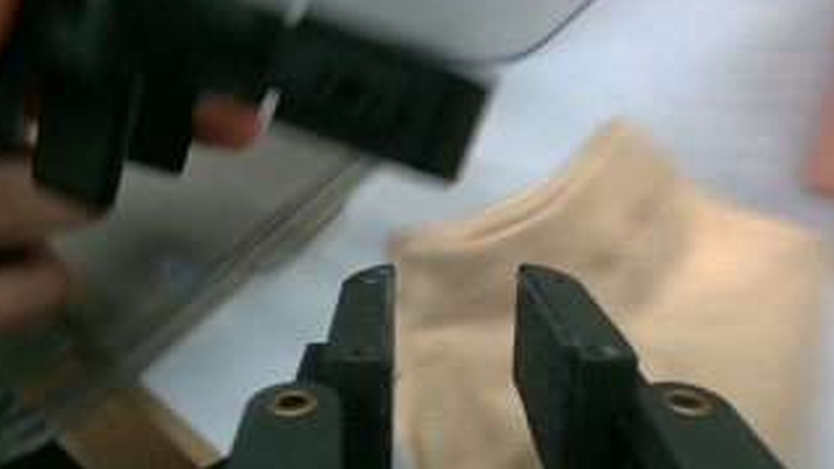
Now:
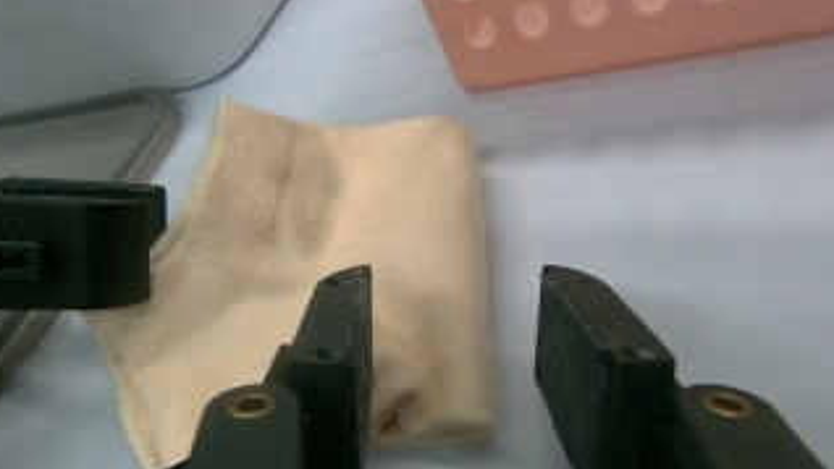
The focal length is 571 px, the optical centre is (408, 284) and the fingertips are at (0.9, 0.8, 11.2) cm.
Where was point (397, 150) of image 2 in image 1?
[762, 249]
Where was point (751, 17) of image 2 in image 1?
out of view
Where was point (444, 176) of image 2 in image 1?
[806, 305]
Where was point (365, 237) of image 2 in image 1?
[698, 321]
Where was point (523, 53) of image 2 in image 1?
out of view
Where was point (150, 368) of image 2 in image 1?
[432, 331]
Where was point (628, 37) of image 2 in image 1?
out of view
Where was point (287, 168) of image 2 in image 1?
[646, 211]
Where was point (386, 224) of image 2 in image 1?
[727, 321]
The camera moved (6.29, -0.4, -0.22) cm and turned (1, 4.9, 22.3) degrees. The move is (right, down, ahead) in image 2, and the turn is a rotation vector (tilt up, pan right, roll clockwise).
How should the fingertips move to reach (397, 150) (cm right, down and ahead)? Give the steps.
In image 1: (762, 249)
Lens distortion: small
With the camera's turn undone = (762, 249) rotated by (-1, -4.9, -22.3) degrees = (663, 144)
Disparity in x = 663 - 397 = 266 px
Pixels from centre = 663 - 408 = 255 px
Depth = (focal length * move right - pixels from centre * move ahead) / disparity = (571 * 6.29 - 255 * (-0.22)) / 266 = (3591.59 - (-56.1)) / 266 = 3647.69 / 266 = 13.7 cm
Right of the camera = (x - centre x) * depth / focal length = (397 - 408) * 13.7 / 571 = -0.3 cm
Down from the camera = (y - centre y) * depth / focal length = (150 - 284) * 13.7 / 571 = -3.2 cm
From the fingertips = (right, down, depth) - fingertips = (-0.3, -3.2, 13.7) - (0.9, 0.8, 11.2) = (-1.2, -4.0, 2.5) cm
Would the fingertips close on that exact spot? no
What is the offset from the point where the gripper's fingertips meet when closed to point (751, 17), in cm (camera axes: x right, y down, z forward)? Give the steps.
In image 1: out of view, so can't triangulate
Depth ~ 14.2 cm
Right of the camera = (x - centre x) * depth / focal length = (751 - 408) * 14.2 / 571 = 8.5 cm
Down from the camera = (y - centre y) * depth / focal length = (17 - 284) * 14.2 / 571 = -6.6 cm
From the fingertips = (right, down, depth) - fingertips = (8.5, -6.6, 14.2) - (0.9, 0.8, 11.2) = (7.6, -7.4, 3.0) cm
Would the fingertips close on that exact spot? no
